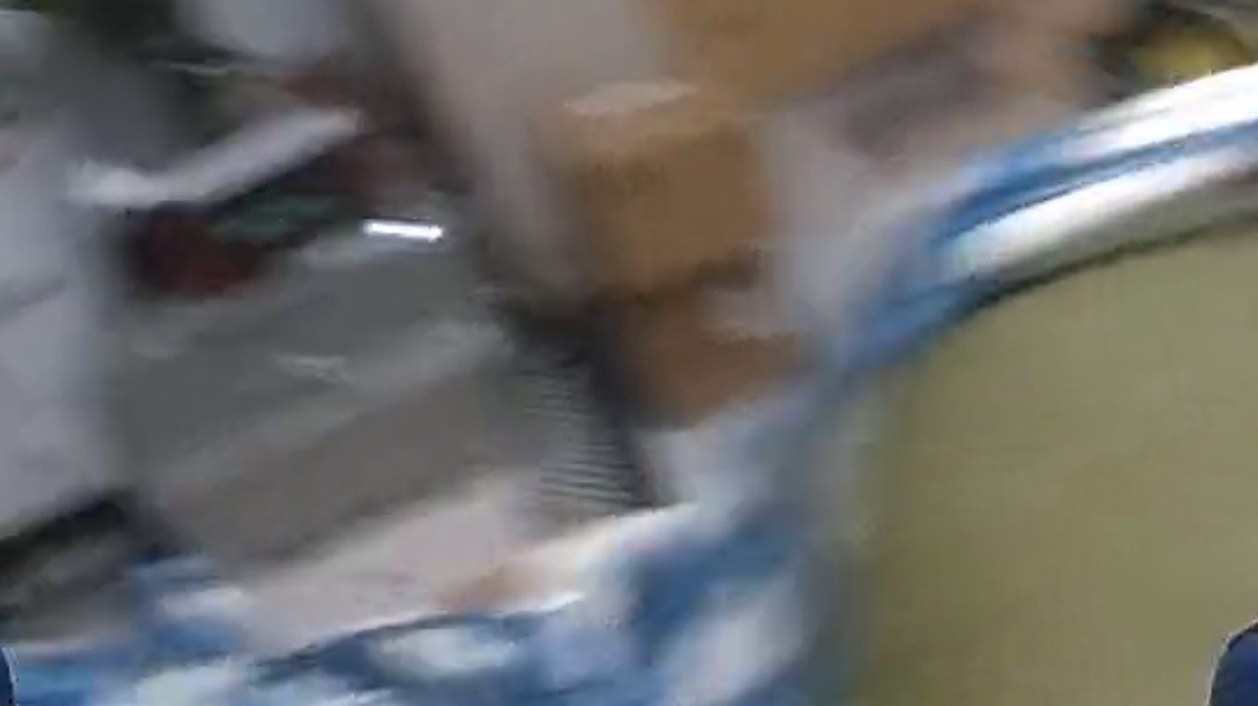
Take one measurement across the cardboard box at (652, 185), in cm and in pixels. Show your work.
Real size ≈ 18.1 cm
Opposite edges: (571, 210), (758, 154)
Size in the image = √((758 − 571)² + (210 − 154)²) = 195 px
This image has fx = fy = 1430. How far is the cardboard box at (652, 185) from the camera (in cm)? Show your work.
Distance from the camera = focal length × real size ÷ size in the image = 1430 × 18.1 ÷ 195 = 132.7 cm
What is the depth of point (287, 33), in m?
1.930
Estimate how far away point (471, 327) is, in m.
1.455
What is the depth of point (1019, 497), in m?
0.232
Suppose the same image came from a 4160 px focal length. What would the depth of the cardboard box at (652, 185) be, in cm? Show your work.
Distance from the camera = focal length × real size ÷ size in the image = 4160 × 18.1 ÷ 195 = 386.1 cm
